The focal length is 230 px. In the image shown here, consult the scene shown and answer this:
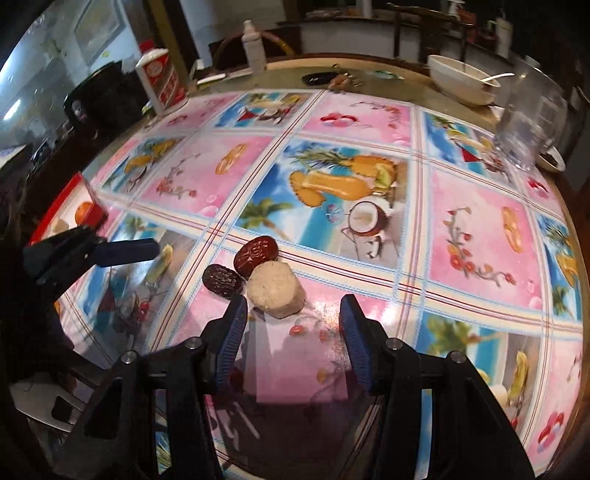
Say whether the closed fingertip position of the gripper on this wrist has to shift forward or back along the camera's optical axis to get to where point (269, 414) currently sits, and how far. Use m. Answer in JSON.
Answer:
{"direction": "back", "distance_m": 0.026}

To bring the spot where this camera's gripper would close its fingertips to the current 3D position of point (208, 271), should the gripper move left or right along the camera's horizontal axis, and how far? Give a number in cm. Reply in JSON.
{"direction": "left", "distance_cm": 5.6}

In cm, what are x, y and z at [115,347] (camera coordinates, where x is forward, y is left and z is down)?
(13.2, 14.9, 8.7)

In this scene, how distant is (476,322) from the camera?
108 millimetres

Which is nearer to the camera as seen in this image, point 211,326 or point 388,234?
point 211,326

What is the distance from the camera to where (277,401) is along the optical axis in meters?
0.107

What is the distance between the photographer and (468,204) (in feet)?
0.519

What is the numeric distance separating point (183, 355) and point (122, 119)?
0.659 m

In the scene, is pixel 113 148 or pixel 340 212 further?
pixel 113 148

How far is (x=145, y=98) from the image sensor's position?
444mm

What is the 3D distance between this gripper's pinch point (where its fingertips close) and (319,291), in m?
0.020

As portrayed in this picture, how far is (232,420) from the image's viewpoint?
0.102m

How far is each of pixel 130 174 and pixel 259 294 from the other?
0.965 ft

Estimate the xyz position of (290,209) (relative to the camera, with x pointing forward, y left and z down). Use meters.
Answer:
(0.179, 0.002, -0.027)

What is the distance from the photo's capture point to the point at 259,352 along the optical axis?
0.409 feet

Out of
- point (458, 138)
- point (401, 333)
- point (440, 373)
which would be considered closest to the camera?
point (440, 373)

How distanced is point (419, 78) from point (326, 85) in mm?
288

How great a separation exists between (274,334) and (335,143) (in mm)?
192

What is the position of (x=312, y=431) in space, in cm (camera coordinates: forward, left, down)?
(9.5, -1.1, 10.5)

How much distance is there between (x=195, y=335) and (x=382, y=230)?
0.151 m

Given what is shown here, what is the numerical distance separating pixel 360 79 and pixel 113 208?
474mm

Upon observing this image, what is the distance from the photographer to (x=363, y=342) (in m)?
0.079

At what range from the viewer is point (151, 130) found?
34.3cm

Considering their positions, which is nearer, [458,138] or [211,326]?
[211,326]

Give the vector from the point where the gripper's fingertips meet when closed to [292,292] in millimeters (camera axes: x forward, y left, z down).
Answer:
(-8, 1, -10)

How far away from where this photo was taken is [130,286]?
0.161 m

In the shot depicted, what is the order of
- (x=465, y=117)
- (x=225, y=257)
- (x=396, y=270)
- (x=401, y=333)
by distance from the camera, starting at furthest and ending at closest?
(x=465, y=117), (x=225, y=257), (x=396, y=270), (x=401, y=333)
